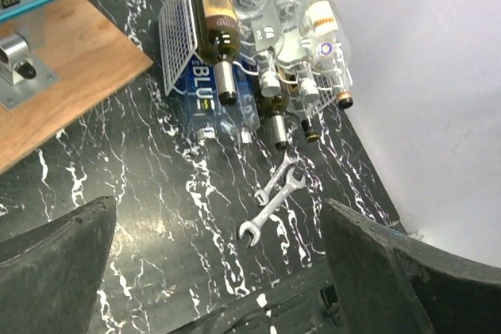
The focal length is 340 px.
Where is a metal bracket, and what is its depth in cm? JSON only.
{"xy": [6, 71], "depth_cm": 49.6}
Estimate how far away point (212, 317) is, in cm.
53.7
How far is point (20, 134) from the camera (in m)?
0.498
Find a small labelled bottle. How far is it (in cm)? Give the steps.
Pixel: (214, 16)
Edges: (198, 38), (238, 34)
Span in the image = √((238 - 198)² + (38 - 34)²) = 40 px
Real span ≈ 6.7 cm
Distance = focal length × real span / span in the image = 340 × 6.7 / 40 = 57.0 cm
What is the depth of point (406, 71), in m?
0.815
